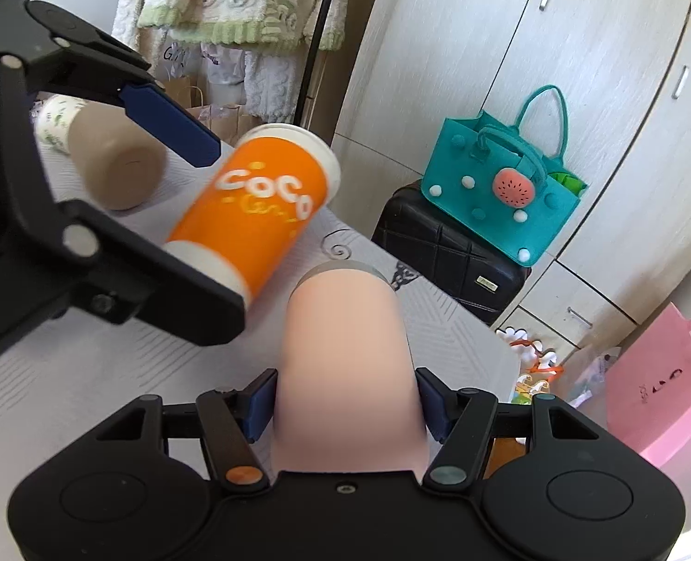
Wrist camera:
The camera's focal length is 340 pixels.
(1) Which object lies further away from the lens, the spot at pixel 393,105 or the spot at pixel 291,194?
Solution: The spot at pixel 393,105 lies farther out.
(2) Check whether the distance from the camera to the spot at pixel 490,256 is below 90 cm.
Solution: yes
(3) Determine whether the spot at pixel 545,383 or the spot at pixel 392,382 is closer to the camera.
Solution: The spot at pixel 392,382 is closest.
